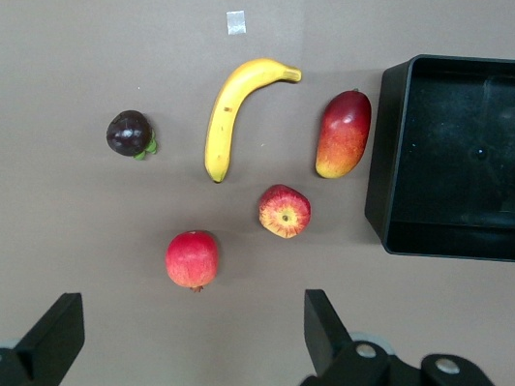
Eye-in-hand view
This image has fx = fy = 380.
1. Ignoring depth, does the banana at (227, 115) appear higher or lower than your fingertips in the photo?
higher
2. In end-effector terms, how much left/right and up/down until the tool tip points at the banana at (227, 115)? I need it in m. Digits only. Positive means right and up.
[+0.019, +0.089]
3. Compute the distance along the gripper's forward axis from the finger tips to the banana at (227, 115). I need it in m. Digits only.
0.344
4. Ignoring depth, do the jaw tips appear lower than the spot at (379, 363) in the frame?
no
